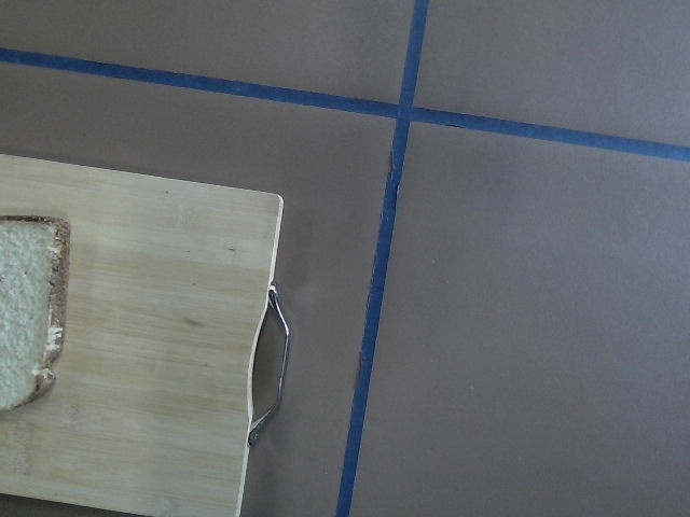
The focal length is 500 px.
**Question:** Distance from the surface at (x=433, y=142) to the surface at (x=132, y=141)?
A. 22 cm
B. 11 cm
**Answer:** A. 22 cm

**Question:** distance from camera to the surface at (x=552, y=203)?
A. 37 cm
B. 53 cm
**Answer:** A. 37 cm

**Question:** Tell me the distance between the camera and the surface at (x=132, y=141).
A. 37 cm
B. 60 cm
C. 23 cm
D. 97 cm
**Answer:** A. 37 cm

